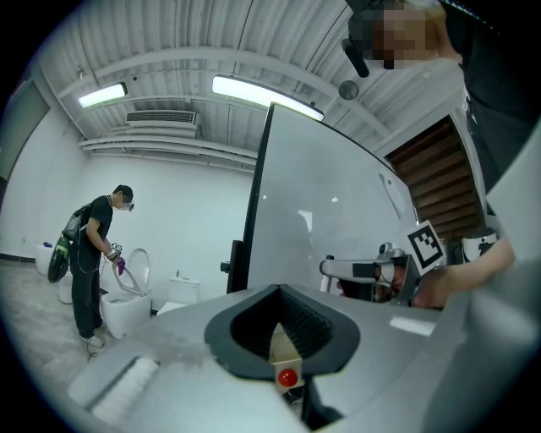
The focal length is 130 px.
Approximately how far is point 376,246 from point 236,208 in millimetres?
1956

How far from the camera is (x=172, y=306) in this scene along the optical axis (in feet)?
3.749

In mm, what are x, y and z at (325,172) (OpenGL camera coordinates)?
(175, 153, -395)

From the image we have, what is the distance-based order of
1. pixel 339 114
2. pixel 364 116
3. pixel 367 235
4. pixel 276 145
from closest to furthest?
pixel 276 145, pixel 367 235, pixel 364 116, pixel 339 114

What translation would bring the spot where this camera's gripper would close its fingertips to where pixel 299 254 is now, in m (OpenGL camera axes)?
(0.057, -0.036, -0.185)

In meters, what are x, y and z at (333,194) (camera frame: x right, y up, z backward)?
(0.194, 0.073, -0.381)

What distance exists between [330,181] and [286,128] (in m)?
0.240

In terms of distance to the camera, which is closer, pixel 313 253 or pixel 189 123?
pixel 313 253

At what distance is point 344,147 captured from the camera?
489 mm

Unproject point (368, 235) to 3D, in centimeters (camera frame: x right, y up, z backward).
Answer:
(35.0, -6.5, -39.8)

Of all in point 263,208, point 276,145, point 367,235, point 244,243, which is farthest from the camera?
point 367,235

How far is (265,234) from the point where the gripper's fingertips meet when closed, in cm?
17.3

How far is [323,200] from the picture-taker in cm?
36.1

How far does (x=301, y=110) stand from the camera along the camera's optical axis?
1.056m

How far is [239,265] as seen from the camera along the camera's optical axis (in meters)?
0.243

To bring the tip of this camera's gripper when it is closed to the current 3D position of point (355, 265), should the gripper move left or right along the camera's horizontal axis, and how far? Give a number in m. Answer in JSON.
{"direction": "right", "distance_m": 0.110}

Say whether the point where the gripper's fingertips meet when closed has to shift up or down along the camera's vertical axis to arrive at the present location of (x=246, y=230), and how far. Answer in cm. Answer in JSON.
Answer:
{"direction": "up", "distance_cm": 2.6}

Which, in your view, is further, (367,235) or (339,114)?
(339,114)

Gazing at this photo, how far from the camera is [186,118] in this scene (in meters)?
1.250

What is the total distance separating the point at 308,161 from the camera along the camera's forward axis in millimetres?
383

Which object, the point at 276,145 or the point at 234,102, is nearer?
the point at 276,145

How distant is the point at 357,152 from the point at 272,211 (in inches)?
22.54

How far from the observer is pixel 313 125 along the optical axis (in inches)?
18.03

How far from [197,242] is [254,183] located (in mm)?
1900

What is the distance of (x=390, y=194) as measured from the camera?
0.543m

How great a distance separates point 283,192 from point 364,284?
10.35 inches

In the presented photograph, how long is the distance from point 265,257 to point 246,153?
1824 millimetres
